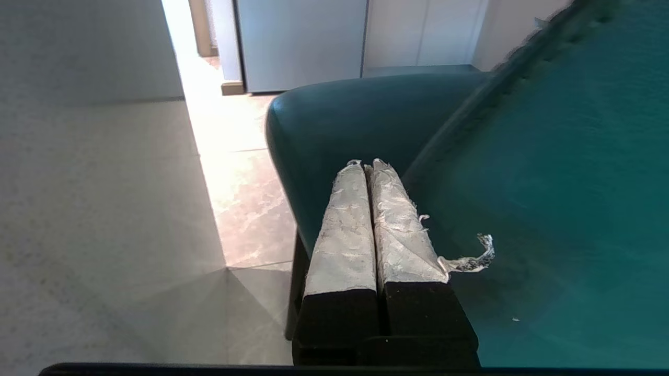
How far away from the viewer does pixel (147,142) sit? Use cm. 39.1 cm
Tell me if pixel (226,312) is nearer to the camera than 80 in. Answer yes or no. yes
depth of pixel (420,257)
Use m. 0.087 m
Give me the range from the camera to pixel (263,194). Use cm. 123.3 cm
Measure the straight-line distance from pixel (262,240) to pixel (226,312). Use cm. 26.0 cm
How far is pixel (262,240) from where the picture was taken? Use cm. 105.6 cm
